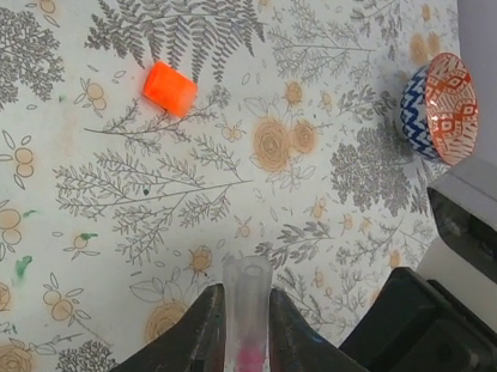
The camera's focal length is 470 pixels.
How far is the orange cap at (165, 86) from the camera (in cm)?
30.2
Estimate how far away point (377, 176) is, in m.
0.494
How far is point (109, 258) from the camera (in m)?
0.297
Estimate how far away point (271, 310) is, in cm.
12.7
